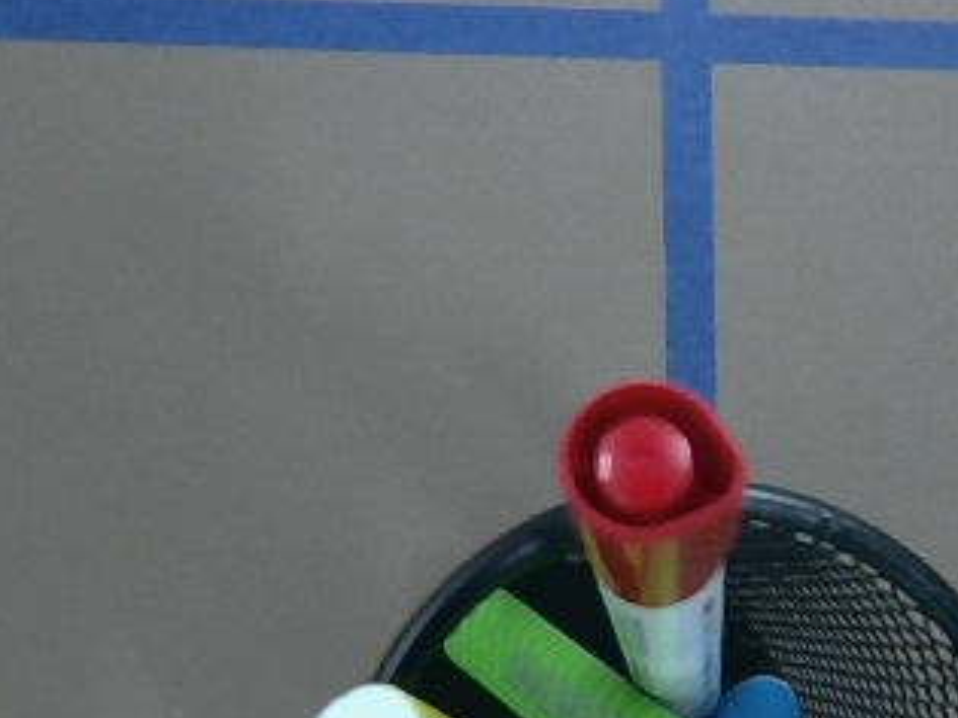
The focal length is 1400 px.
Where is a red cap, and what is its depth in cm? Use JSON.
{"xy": [652, 463], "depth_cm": 12.9}
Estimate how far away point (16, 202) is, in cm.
26.2
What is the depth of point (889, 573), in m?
0.180
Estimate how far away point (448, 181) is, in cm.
27.1
